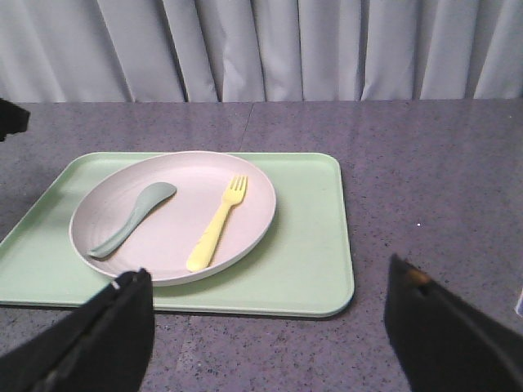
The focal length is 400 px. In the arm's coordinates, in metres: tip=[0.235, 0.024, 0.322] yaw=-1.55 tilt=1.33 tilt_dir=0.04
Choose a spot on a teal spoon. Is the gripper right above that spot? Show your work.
Teal spoon: pixel (157, 192)
Spot straight below the gripper: below the image
Gap right in the image ≈ -0.144 m
Gap up in the image ≈ 0.323 m
Image right, in the arm's axes = (cos(yaw), sin(yaw)) = (cos(-1.55), sin(-1.55)) = (0.021, -1.000)
Image up, in the arm's axes = (-sin(yaw), cos(yaw)) = (1.000, 0.021)
Move = gap right × image right + gap up × image up = -0.144 × (0.021, -1.000) + 0.323 × (1.000, 0.021) = (0.320, 0.151) m
Target = tip + move = (0.235, 0.024) + (0.320, 0.151) = (0.555, 0.175) m
Length of the move = √(0.320² + 0.151²) = 0.354 m
Lined up (within 0.02 m)? 0.354 ≥ 0.02, so no
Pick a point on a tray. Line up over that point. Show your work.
Tray: pixel (297, 273)
Spot straight below the gripper: below the image
Gap right in the image ≈ 0.015 m
Gap up in the image ≈ 0.201 m
Image right, in the arm's axes = (cos(yaw), sin(yaw)) = (cos(-1.55), sin(-1.55)) = (0.021, -1.000)
Image up, in the arm's axes = (-sin(yaw), cos(yaw)) = (1.000, 0.021)
Move = gap right × image right + gap up × image up = 0.015 × (0.021, -1.000) + 0.201 × (1.000, 0.021) = (0.201, -0.011) m
Target = tip + move = (0.235, 0.024) + (0.201, -0.011) = (0.436, 0.013) m
Length of the move = √(0.201² + (-0.011)²) = 0.201 m
Lined up to begin with (within 0.02 m)? 0.201 ≥ 0.02, so no
